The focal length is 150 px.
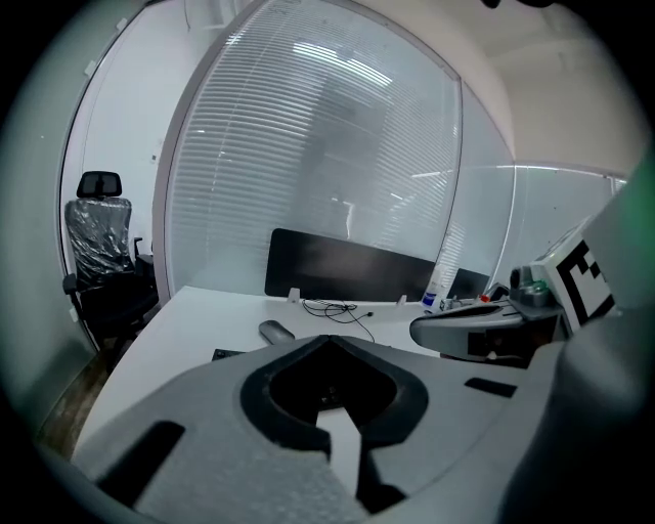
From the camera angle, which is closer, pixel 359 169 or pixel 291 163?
pixel 291 163

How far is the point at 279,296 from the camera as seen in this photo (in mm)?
524

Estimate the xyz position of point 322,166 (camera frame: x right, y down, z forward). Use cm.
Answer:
(-1.7, -32.1, 47.6)

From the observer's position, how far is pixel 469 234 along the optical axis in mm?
818

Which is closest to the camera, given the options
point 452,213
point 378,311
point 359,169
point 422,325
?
point 422,325

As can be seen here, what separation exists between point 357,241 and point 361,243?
0.067 feet

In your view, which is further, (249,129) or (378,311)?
(378,311)

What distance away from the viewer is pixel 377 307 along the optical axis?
0.66m

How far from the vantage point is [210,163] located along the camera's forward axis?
368mm

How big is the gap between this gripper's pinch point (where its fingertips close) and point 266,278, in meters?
0.43

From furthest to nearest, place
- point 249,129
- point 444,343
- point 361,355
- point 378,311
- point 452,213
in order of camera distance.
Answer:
point 452,213 → point 378,311 → point 249,129 → point 444,343 → point 361,355

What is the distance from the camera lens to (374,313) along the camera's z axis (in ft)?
1.97

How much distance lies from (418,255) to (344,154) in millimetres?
577

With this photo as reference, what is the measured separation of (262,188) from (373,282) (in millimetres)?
546

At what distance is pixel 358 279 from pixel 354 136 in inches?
21.53

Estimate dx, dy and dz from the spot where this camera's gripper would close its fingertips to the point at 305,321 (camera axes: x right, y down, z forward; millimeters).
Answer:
(-77, 136, 347)

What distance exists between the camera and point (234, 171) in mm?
401

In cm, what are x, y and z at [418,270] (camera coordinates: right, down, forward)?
(44.7, 4.9, 70.2)

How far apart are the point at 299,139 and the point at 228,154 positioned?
231mm

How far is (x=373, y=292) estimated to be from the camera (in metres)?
0.65

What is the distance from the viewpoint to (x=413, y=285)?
726 millimetres

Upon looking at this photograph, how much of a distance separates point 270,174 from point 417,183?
0.61m

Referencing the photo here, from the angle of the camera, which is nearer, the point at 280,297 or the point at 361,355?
the point at 361,355

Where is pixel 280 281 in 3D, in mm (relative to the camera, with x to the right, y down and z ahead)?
(-159, 72, 508)

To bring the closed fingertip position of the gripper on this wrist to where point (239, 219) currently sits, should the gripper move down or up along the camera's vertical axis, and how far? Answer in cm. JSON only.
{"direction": "up", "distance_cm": 18.7}

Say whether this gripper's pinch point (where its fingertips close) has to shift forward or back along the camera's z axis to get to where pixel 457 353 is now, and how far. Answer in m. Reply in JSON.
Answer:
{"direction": "back", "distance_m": 0.020}

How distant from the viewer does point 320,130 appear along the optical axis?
1.427ft
